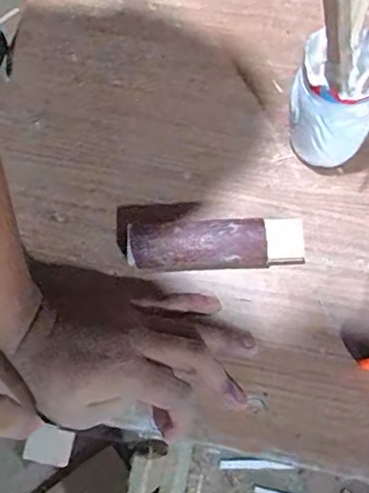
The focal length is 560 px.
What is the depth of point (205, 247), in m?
0.40
